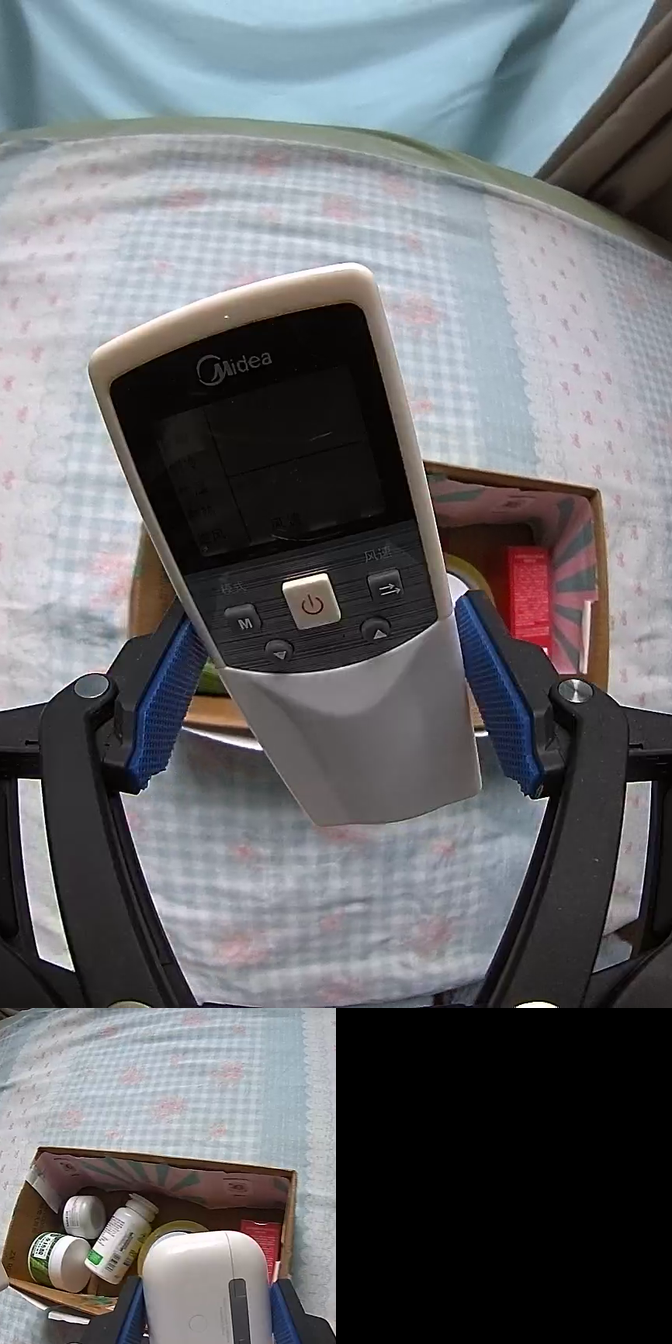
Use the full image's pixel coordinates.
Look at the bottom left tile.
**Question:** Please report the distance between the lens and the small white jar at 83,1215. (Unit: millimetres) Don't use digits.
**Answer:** Four hundred two millimetres.

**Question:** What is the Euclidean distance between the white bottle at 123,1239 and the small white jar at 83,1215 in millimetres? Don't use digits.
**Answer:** Sixty-one millimetres.

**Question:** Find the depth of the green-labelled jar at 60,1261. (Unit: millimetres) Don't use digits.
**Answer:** Three hundred sixty-six millimetres.

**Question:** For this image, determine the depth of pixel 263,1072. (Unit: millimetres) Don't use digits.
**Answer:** Four hundred seventy-two millimetres.

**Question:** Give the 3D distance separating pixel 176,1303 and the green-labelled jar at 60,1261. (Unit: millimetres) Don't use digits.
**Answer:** Two hundred ninety-nine millimetres.

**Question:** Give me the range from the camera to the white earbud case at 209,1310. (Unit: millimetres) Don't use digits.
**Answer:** Ninety-seven millimetres.

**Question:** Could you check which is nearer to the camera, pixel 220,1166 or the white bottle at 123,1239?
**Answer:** Pixel 220,1166.

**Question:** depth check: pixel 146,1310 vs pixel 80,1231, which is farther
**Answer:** Pixel 80,1231.

